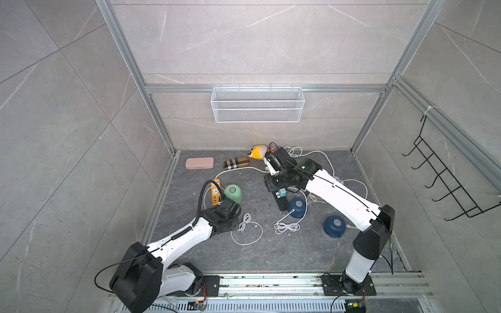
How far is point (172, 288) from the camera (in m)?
0.552
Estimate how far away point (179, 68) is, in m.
0.874
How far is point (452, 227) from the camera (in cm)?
66.0
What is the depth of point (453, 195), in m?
0.649
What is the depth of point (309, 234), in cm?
88.8
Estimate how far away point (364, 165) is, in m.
1.206
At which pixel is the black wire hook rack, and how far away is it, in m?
(454, 189), 0.643 m
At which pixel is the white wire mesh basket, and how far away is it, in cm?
(277, 107), 90.2 cm
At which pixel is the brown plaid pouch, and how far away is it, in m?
(233, 163), 1.122 m
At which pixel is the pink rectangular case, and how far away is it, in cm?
(196, 162), 115.4 cm
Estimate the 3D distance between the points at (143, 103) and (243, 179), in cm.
65.0
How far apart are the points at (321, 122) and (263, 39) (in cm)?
55.3
